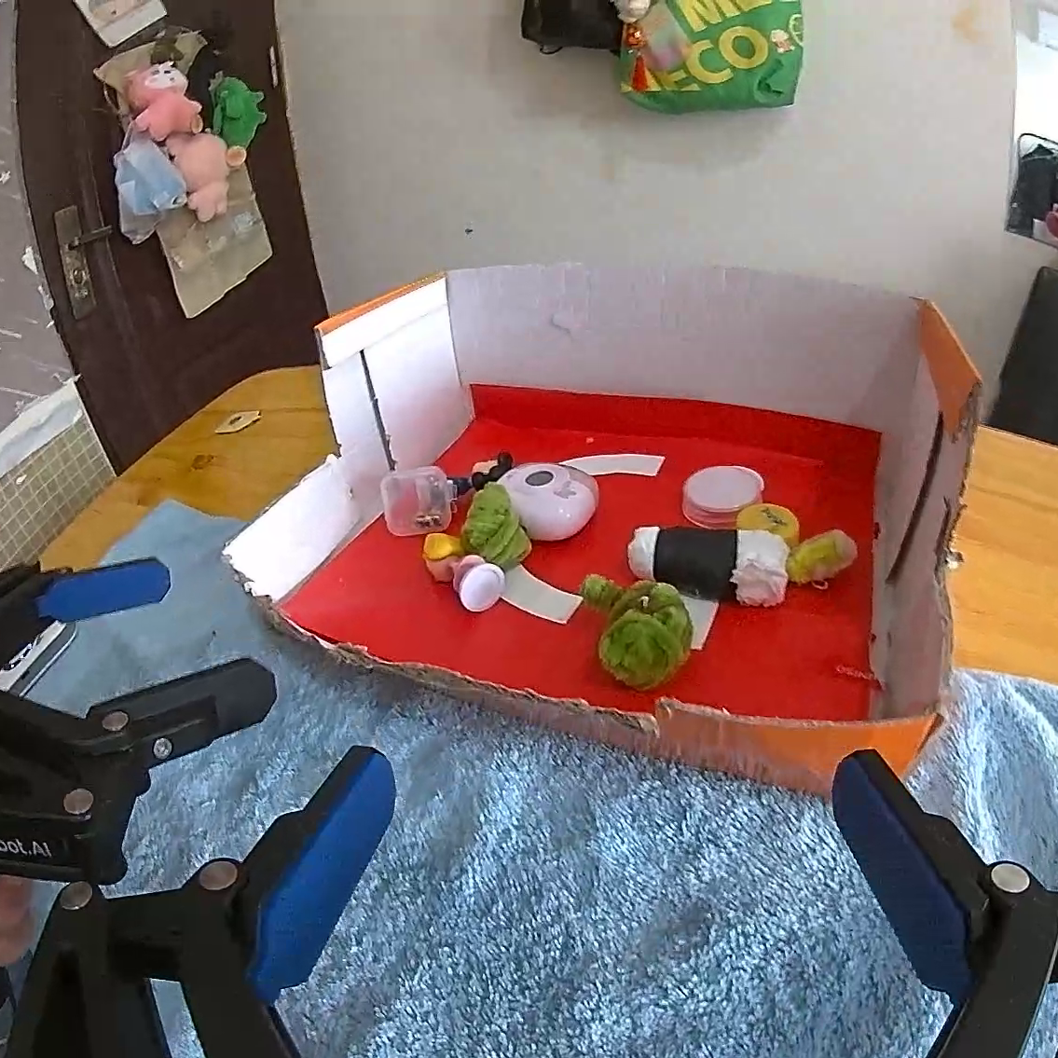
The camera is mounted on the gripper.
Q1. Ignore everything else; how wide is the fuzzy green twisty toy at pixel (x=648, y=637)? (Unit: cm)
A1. about 3.1 centimeters

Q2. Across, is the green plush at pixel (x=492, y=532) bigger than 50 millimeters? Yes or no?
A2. no

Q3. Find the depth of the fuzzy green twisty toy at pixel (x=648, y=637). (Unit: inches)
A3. about 7.4 inches

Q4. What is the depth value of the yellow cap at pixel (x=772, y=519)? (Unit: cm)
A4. about 25.4 centimeters

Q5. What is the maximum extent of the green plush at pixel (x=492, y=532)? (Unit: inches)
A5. about 1.4 inches

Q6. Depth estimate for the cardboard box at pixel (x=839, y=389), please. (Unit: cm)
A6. about 27.3 centimeters

